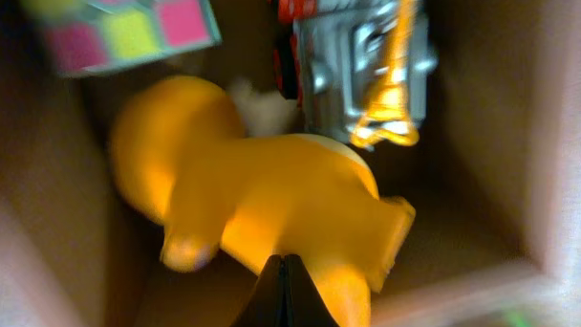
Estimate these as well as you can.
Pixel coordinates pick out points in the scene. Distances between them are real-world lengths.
distance from pixel (460, 242) to pixel (205, 52) is roughly 0.157 meters
The scene depth at pixel (384, 20) is 0.102 meters.
The photo places pixel (407, 185) at a depth of 0.200 meters.
Pixel (540, 45) appears at a camera distance of 0.095 meters.
